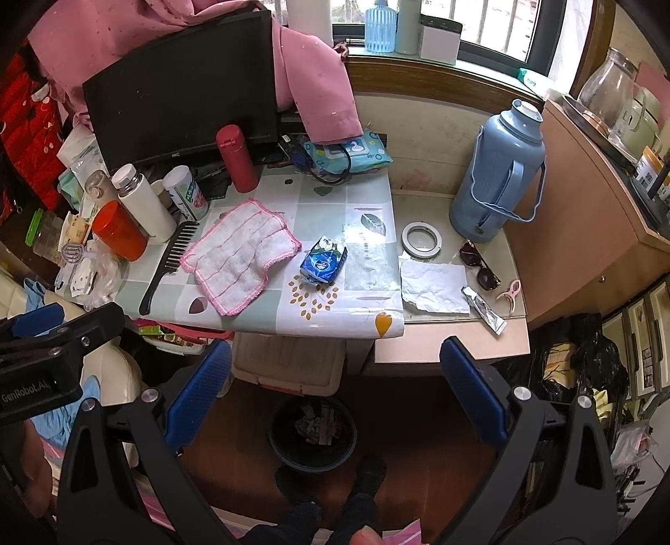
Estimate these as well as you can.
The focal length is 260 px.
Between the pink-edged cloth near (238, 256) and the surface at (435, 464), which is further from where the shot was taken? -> The surface at (435, 464) is further away.
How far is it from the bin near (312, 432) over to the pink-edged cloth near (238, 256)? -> I get 802mm.
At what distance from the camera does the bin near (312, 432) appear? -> 885mm.
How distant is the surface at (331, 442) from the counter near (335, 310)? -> Around 770mm.
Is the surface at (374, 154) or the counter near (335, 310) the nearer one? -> Should be the counter near (335, 310).
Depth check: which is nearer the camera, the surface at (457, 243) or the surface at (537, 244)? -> That's the surface at (537, 244).
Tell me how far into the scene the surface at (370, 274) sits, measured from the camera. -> That's 434mm.
